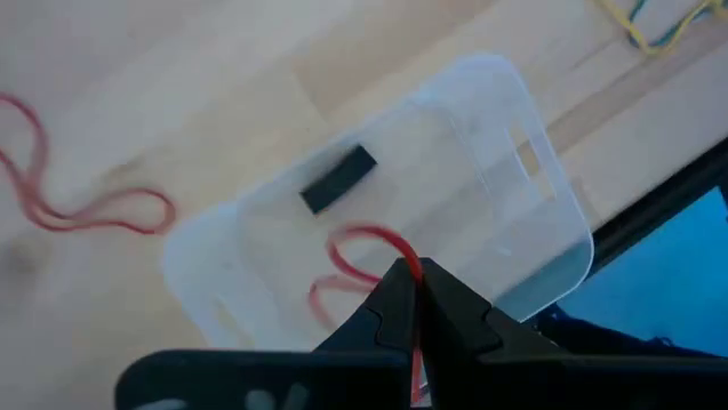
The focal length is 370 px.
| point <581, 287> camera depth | 0.299 m. |
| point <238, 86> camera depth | 0.235 m. |
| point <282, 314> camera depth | 0.260 m. |
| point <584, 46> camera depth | 0.264 m. |
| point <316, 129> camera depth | 0.245 m. |
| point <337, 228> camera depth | 0.256 m. |
